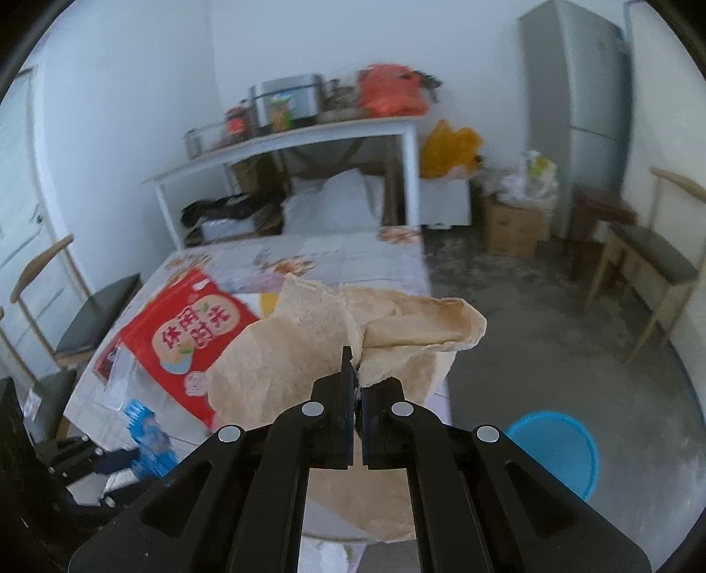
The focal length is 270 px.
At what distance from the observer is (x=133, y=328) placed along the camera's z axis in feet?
0.753

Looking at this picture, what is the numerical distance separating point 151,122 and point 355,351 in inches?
81.56

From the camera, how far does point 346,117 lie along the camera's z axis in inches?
29.51

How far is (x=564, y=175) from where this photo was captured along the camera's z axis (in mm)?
1173

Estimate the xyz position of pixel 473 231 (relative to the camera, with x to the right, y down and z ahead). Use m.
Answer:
(0.749, -0.390, 1.623)

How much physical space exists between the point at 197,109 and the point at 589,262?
9.641 feet

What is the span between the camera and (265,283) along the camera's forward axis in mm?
519

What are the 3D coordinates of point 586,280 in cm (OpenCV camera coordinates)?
(124.4, -5.9, 110.2)

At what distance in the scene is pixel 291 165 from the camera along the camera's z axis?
1.970 m

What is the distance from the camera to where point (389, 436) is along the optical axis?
2.89 inches

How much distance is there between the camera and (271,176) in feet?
5.967

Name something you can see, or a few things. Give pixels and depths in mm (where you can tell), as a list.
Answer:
- grey fridge [578, 110]
- chair [653, 265]
- white shelf table [287, 146]: 831 mm

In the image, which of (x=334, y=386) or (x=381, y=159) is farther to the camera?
(x=381, y=159)

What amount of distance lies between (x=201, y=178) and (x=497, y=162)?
223.5 centimetres

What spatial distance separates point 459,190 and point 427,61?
1052 millimetres

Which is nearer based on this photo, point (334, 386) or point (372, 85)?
point (334, 386)

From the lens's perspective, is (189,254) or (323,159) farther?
(323,159)

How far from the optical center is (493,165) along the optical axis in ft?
5.647
